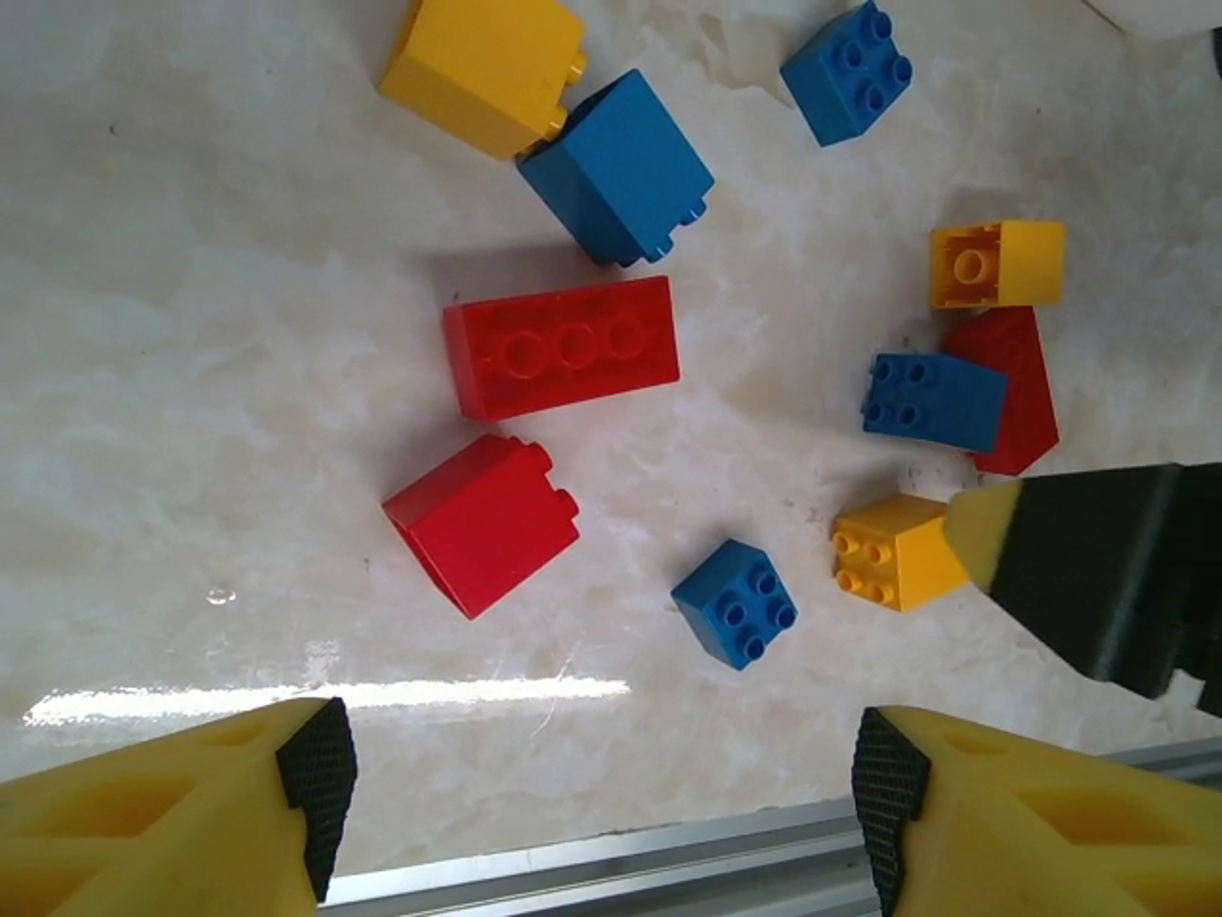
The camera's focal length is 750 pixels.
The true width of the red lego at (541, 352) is 3.0 centimeters.
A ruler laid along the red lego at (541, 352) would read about 6.5 centimeters.
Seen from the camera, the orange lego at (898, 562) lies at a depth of 27.3 centimeters.
